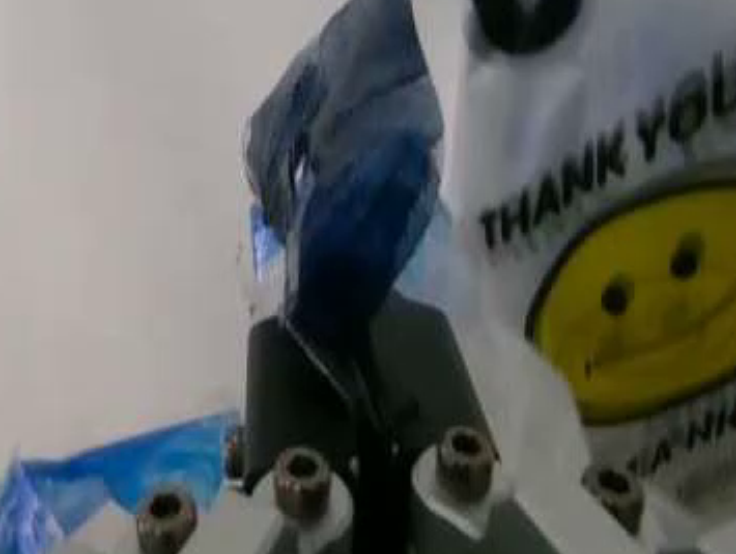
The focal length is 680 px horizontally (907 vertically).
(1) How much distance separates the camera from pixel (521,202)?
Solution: Depth: 16.3 in.
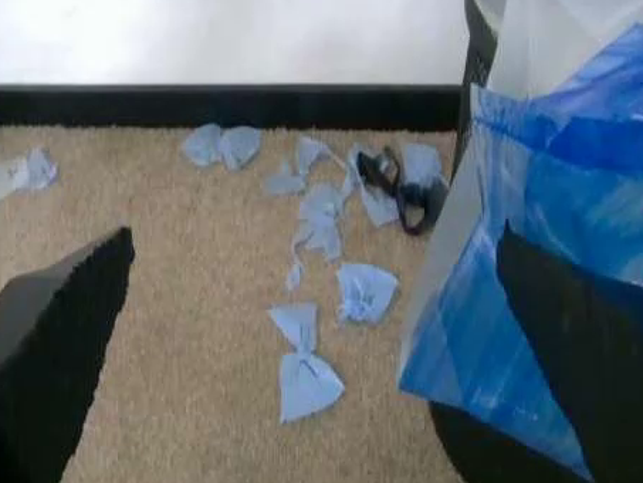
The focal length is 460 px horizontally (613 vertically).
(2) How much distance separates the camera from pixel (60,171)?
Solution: Depth: 22.4 in.
